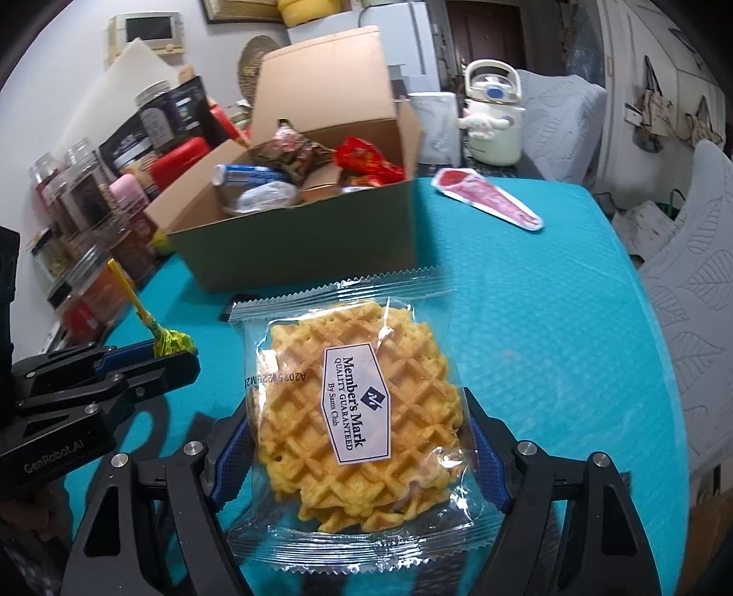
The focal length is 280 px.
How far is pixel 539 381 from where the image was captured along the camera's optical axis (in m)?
0.153

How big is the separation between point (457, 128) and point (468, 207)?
0.662 ft

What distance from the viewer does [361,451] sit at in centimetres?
8.2

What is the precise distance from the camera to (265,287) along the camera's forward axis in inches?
10.62

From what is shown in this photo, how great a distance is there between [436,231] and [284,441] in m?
0.251

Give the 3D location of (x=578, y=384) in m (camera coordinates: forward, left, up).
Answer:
(0.142, -0.144, -0.047)

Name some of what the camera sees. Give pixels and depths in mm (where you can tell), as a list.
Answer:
- red-and-white flat packet (490,204): 279 mm
- lollipop (172,344): 126 mm
- clear-wrapped waffle pack (355,404)
- white kettle (493,119): 320 mm

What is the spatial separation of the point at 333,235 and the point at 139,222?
384 millimetres

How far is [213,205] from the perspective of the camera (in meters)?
0.298

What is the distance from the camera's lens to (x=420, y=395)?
0.300 ft

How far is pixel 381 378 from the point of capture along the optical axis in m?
0.094

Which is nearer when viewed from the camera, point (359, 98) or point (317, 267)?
point (317, 267)

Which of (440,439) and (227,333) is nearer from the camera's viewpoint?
(440,439)

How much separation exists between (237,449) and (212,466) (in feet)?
0.043

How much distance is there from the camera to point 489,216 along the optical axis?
27.6cm

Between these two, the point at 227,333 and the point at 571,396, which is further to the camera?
the point at 227,333

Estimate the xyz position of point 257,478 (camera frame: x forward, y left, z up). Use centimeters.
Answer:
(8.8, 3.9, -6.2)

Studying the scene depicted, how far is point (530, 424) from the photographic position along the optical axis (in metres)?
0.138
